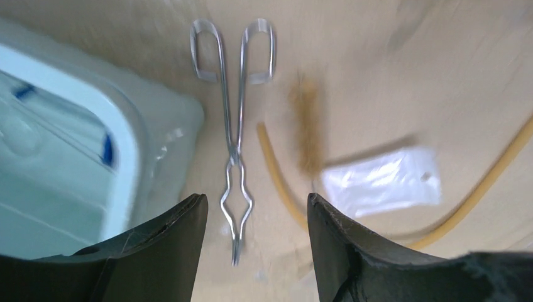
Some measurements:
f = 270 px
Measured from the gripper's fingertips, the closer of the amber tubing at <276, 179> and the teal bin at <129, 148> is the teal bin.
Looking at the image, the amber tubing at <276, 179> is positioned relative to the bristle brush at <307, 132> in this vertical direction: down.
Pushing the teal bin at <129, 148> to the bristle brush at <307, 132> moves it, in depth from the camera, farther
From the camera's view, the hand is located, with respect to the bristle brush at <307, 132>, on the left.
